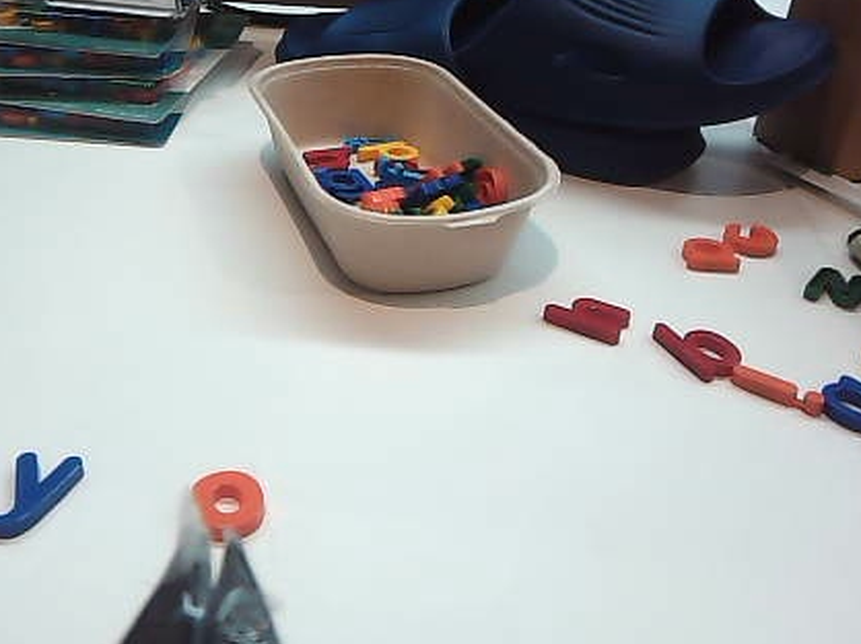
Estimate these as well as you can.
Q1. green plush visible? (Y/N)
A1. N

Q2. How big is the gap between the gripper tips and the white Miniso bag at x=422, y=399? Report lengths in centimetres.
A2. Not in frame

